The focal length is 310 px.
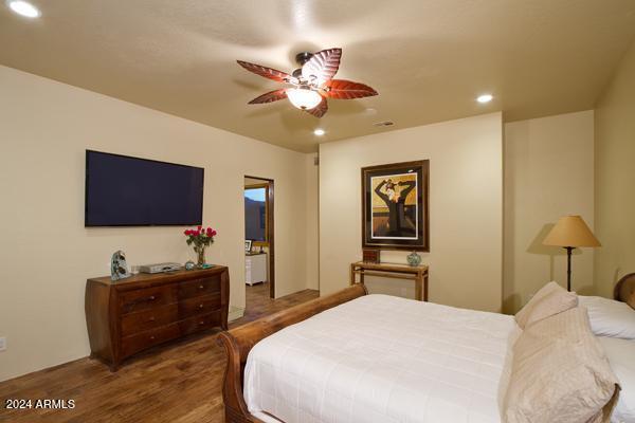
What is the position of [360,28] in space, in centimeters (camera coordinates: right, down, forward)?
(28, -120, 203)

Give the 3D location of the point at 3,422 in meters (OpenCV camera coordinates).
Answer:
(-2.08, 1.40, 2.05)

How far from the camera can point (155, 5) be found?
1.83 metres

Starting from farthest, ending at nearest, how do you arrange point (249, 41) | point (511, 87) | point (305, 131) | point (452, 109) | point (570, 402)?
point (305, 131) > point (452, 109) > point (511, 87) > point (249, 41) > point (570, 402)

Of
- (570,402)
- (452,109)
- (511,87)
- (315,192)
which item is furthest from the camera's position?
(315,192)

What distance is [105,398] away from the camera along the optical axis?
2324 millimetres

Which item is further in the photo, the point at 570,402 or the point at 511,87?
the point at 511,87

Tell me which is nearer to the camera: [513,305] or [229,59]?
[229,59]

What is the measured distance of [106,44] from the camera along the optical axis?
2227 millimetres

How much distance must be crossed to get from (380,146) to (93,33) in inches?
138

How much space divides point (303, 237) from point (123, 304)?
3428 mm

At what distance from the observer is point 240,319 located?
13.7 feet

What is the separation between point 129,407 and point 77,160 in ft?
7.40

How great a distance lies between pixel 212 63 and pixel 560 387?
2848 millimetres

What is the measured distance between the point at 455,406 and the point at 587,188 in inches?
147

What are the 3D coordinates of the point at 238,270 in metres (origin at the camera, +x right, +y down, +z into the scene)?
(-1.16, 0.86, 4.55)

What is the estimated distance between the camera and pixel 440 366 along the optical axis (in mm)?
1523

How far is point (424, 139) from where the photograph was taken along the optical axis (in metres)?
4.20

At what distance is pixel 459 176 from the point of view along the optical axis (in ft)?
13.0

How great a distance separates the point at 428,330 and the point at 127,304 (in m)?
2.57

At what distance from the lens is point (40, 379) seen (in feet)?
8.51

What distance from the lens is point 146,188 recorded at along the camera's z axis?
3426 millimetres

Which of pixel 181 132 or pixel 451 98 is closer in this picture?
pixel 451 98
